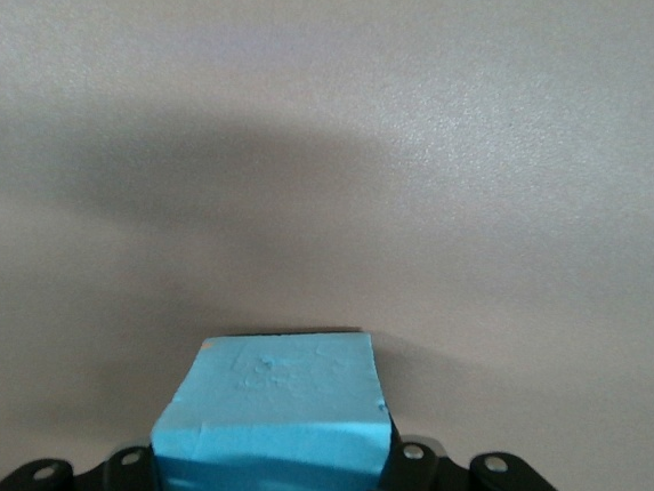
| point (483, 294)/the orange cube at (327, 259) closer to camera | Not in view |
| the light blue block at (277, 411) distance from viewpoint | 112 mm |
